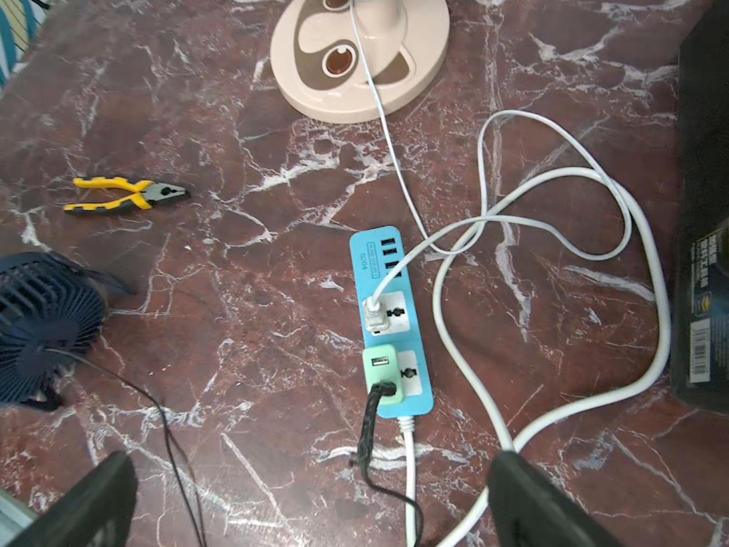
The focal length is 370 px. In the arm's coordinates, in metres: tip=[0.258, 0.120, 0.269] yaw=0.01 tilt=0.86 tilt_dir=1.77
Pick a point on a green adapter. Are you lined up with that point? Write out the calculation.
Green adapter: pixel (382, 372)
Spot straight below the gripper: (365, 438)
Gap right in the picture ≈ 0.013 m
Gap up in the picture ≈ 0.041 m
Picture right, in the arm's axes = (cos(yaw), sin(yaw)) = (cos(0.01), sin(0.01)) = (1.000, 0.010)
Picture up, in the arm's axes = (-sin(yaw), cos(yaw)) = (-0.010, 1.000)
Move = gap right * picture right + gap up * picture up = 0.013 * (1.000, 0.010) + 0.041 * (-0.010, 1.000) = (0.013, 0.041) m
Target = tip + move = (0.258, 0.120) + (0.013, 0.041) = (0.271, 0.161) m
Distance to move = sqrt(0.013^2 + 0.041^2) = 0.043 m
Lined up (within 0.02 m)? 0.043 >= 0.02, so no
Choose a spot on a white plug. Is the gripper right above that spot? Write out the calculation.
White plug: pixel (373, 315)
Spot straight below the gripper: (365, 438)
Gap right in the picture ≈ 0.008 m
Gap up in the picture ≈ 0.090 m
Picture right, in the arm's axes = (cos(yaw), sin(yaw)) = (cos(0.01), sin(0.01)) = (1.000, 0.010)
Picture up, in the arm's axes = (-sin(yaw), cos(yaw)) = (-0.010, 1.000)
Move = gap right * picture right + gap up * picture up = 0.008 * (1.000, 0.010) + 0.090 * (-0.010, 1.000) = (0.007, 0.090) m
Target = tip + move = (0.258, 0.120) + (0.007, 0.090) = (0.265, 0.210) m
Distance to move = sqrt(0.007^2 + 0.090^2) = 0.090 m
Lined up (within 0.02 m)? 0.090 >= 0.02, so no
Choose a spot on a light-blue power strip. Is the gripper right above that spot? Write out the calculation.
Light-blue power strip: pixel (379, 256)
Spot straight below the gripper: (365, 438)
Gap right in the picture ≈ 0.015 m
Gap up in the picture ≈ 0.145 m
Picture right, in the arm's axes = (cos(yaw), sin(yaw)) = (cos(0.01), sin(0.01)) = (1.000, 0.010)
Picture up, in the arm's axes = (-sin(yaw), cos(yaw)) = (-0.010, 1.000)
Move = gap right * picture right + gap up * picture up = 0.015 * (1.000, 0.010) + 0.145 * (-0.010, 1.000) = (0.014, 0.145) m
Target = tip + move = (0.258, 0.120) + (0.014, 0.145) = (0.272, 0.265) m
Distance to move = sqrt(0.014^2 + 0.145^2) = 0.146 m
Lined up (within 0.02 m)? 0.146 >= 0.02, so no
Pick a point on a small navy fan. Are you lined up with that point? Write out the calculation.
Small navy fan: pixel (17, 330)
Spot straight below the gripper: (365, 438)
Gap right in the picture ≈ -0.294 m
Gap up in the picture ≈ 0.075 m
Picture right, in the arm's axes = (cos(yaw), sin(yaw)) = (cos(0.01), sin(0.01)) = (1.000, 0.010)
Picture up, in the arm's axes = (-sin(yaw), cos(yaw)) = (-0.010, 1.000)
Move = gap right * picture right + gap up * picture up = -0.294 * (1.000, 0.010) + 0.075 * (-0.010, 1.000) = (-0.295, 0.072) m
Target = tip + move = (0.258, 0.120) + (-0.295, 0.072) = (-0.037, 0.192) m
Distance to move = sqrt((-0.295)^2 + 0.072^2) = 0.304 m
Lined up (within 0.02 m)? 0.304 >= 0.02, so no
